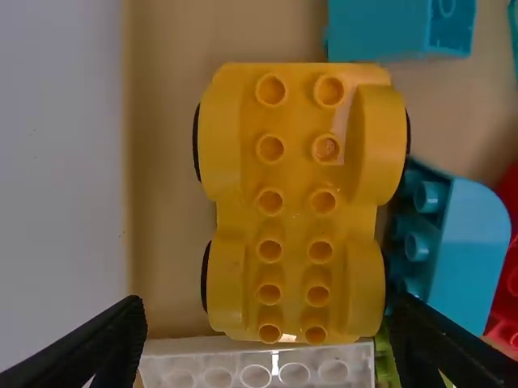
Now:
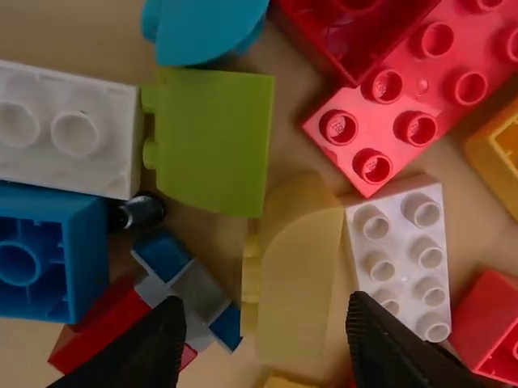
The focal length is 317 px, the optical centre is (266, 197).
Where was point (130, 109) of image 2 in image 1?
[371, 355]
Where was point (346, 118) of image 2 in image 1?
out of view
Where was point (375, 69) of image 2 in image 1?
out of view
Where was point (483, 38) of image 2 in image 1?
out of view
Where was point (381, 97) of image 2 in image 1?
out of view
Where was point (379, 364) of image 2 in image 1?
on the gripper
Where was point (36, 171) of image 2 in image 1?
out of view
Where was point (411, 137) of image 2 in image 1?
out of view
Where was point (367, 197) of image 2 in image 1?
out of view
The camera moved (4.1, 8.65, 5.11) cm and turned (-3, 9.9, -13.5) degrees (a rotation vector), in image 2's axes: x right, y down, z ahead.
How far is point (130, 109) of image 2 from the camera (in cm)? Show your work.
In image 1: (371, 355)
Lens distortion: small
With the camera's turn undone = (371, 355) rotated by (3, -9.9, 13.5) degrees = (277, 343)
Shift in y = 343 - 109 = 234 px
Pixels from centre = 343 - 197 = 146 px
Depth = (focal length * move down - pixels from centre * move ahead) / shift = (317 * 8.65 - 146 * 5.11) / 234 = (2742.05 - 746.06) / 234 = 1995.99 / 234 = 8.5 cm
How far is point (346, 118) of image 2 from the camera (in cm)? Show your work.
In image 1: out of view, so can't triangulate
Depth ≈ 8.9 cm
